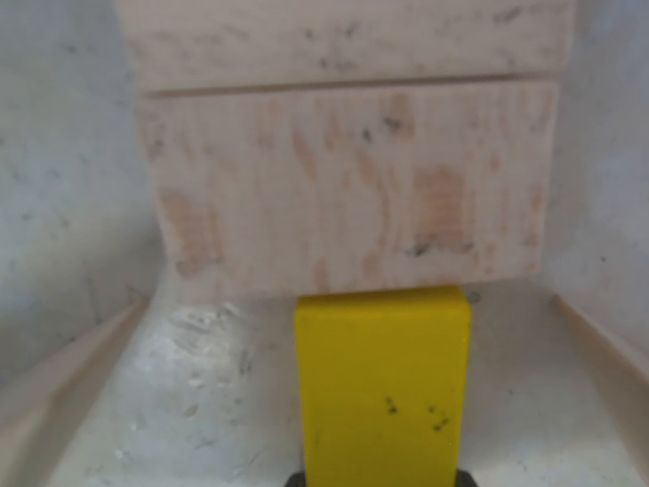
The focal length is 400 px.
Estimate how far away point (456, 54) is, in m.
0.05
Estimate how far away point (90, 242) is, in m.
0.07
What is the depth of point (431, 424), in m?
0.07
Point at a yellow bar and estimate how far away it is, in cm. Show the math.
Position in the image: (381, 346)
Opposite edges: (304, 446), (458, 436)
Span in the image = √((458 - 304)² + (446 - 436)²) = 154 px
True span ≈ 2.8 cm
Distance from the camera = focal length · true span / span in the image = 400 · 2.8 / 154 = 7.3 cm
